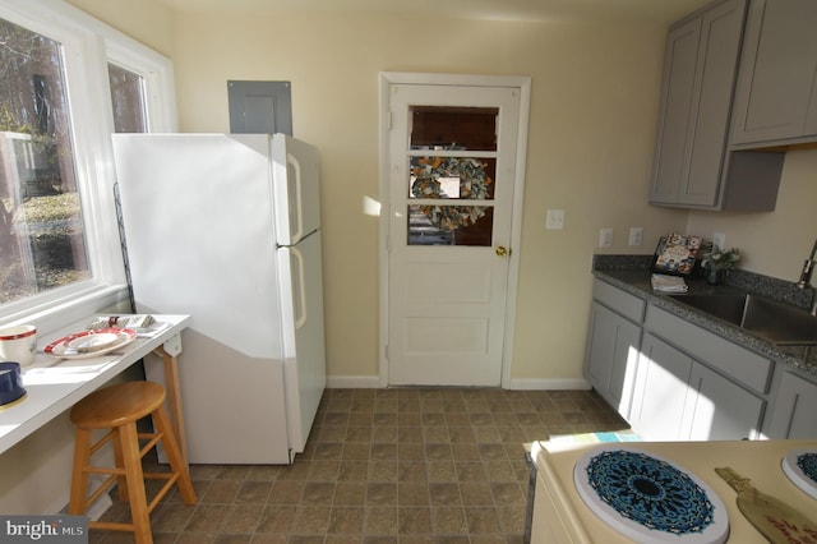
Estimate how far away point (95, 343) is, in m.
1.487
